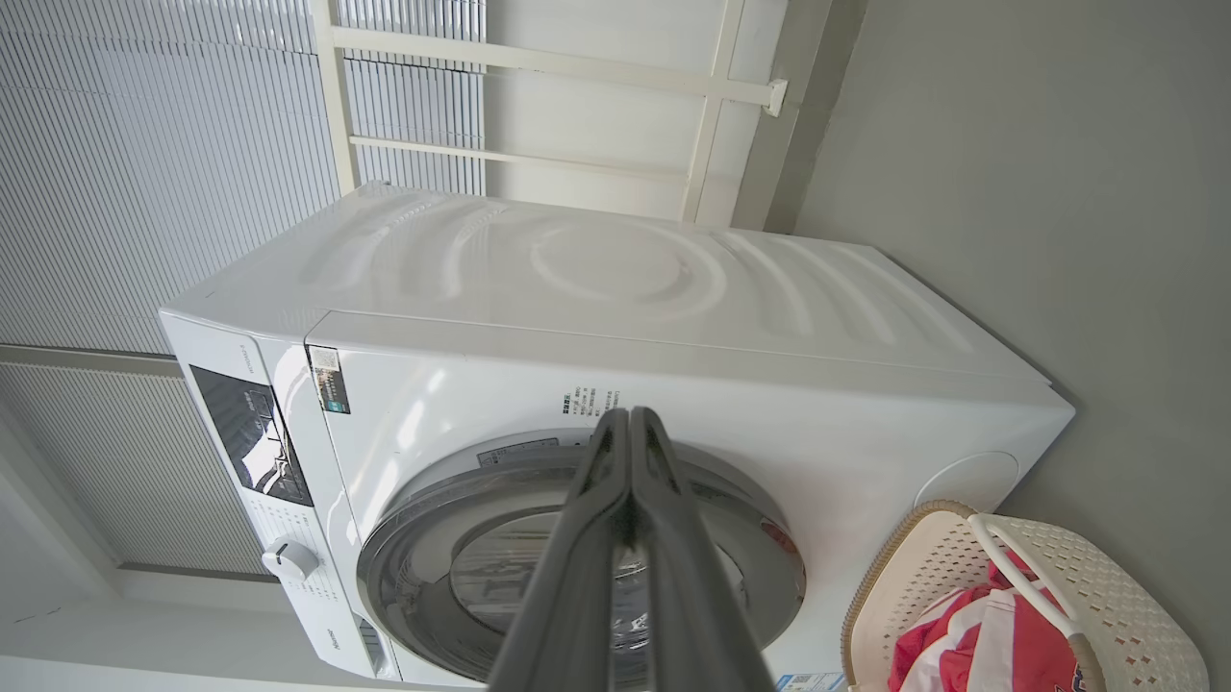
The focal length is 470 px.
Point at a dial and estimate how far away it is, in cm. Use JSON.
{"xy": [288, 558], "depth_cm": 52.1}
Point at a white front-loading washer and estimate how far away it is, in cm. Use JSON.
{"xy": [626, 279], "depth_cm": 53.3}
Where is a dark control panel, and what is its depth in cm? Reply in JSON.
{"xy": [251, 432], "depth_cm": 43.6}
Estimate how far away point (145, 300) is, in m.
1.388
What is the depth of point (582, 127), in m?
1.156
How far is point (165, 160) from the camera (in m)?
1.191
